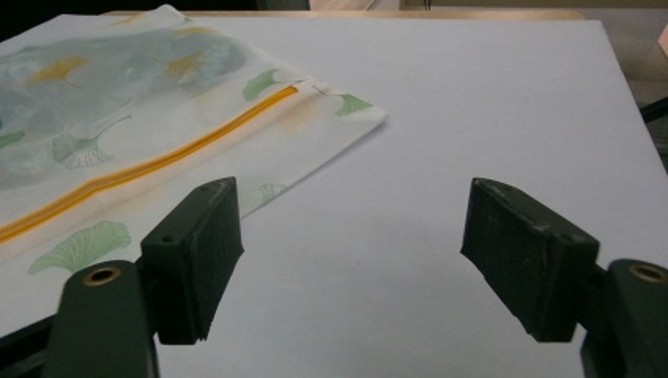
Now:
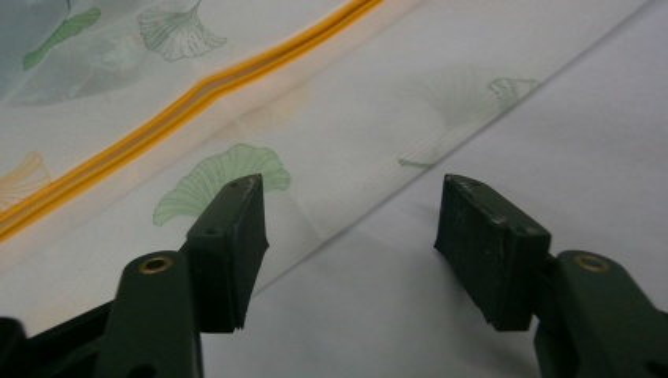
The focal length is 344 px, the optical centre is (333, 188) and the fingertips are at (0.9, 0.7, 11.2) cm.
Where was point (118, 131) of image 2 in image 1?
[18, 214]
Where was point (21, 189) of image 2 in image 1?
out of view
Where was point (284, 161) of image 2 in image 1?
[129, 230]
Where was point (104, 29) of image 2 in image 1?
[25, 145]
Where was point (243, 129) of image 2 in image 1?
[109, 213]
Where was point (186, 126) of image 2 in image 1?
[70, 211]
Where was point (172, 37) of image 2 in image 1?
[75, 154]
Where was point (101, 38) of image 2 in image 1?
[22, 151]
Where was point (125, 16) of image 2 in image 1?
[43, 138]
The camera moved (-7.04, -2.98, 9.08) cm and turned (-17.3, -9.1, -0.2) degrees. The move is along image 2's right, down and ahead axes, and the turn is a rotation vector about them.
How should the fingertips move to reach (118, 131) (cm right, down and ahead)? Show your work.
Match in image 1: (18, 214)
Lens distortion: small
Without the rotation = (18, 214) rotated by (17.3, 9.1, 0.2) degrees = (101, 111)
Disparity in y = 111 − 131 = -20 px
Pixels from centre = 111 − 188 = -77 px
Depth = (focal length × move down − pixels from centre × move ahead) ÷ disparity = (344 × (-2.98) − (-77) × 9.08) ÷ (-20) = (-1025.12 − (-699.16)) ÷ (-20) = -325.96 ÷ (-20) = 16.3 cm
Right of the camera = (x − centre x) × depth ÷ focal length = (118 − 333) × 16.3 ÷ 344 = -10.2 cm
Down from the camera = (y − centre y) × depth ÷ focal length = (131 − 188) × 16.3 ÷ 344 = -2.7 cm
Offset = (right, down, depth) − fingertips = (-10.2, -2.7, 16.3) − (0.9, 0.7, 11.2) = (-11.1, -3.4, 5.1) cm
If I closed now, would that point be between the fingertips? no
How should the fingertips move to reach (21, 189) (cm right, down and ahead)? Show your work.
Match in image 1: out of view, so can't triangulate
Estimated depth ≈ 16.1 cm
Right of the camera ≈ -14.8 cm
Down from the camera ≈ 0.1 cm
Offset = (right, down, depth) − fingertips = (-14.8, 0.1, 16.1) − (0.9, 0.7, 11.2) = (-15.7, -0.6, 4.9) cm
If I closed now, would that point be between the fingertips? no
